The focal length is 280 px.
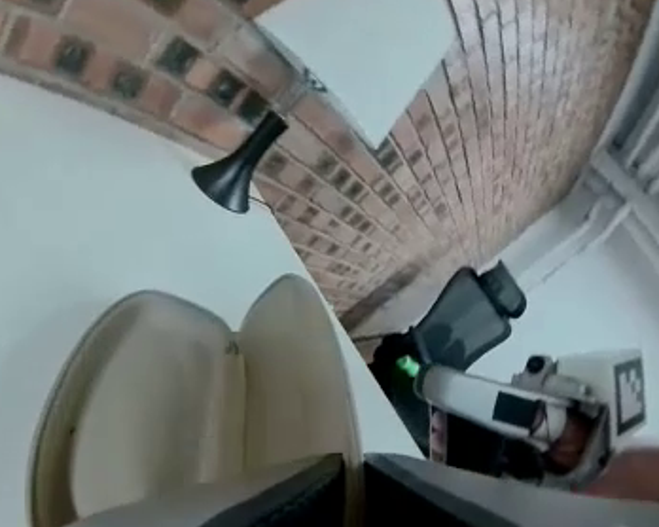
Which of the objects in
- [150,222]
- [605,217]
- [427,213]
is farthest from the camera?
[605,217]

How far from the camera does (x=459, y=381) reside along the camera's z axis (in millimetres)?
156

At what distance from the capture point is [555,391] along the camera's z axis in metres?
0.158

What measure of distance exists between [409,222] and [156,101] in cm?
88.5

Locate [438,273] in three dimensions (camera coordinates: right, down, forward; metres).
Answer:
(0.745, 0.061, 1.885)

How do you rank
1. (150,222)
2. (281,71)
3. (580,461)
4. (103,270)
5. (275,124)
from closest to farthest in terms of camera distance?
(580,461)
(103,270)
(150,222)
(275,124)
(281,71)

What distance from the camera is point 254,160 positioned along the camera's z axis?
1.266ft

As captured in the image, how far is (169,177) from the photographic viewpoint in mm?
331

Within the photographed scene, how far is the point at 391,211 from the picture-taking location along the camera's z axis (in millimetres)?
913

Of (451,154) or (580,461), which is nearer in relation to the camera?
(580,461)

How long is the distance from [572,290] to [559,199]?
860 millimetres

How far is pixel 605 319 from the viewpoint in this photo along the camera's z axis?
1.789 m

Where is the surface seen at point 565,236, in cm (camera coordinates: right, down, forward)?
(220.8, -32.9, 224.7)

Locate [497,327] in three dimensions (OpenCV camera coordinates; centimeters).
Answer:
(83.4, 29.9, 126.6)

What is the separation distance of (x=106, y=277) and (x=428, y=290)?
2182 millimetres

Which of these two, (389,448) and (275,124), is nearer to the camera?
(389,448)

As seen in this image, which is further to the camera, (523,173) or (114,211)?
(523,173)

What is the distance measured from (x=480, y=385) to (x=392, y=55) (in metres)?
0.323

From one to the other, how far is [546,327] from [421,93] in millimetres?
2345

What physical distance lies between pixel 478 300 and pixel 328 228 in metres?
0.874

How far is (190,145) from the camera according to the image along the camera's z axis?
0.421 meters

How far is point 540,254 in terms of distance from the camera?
7.094 feet

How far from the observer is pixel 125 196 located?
0.826 ft
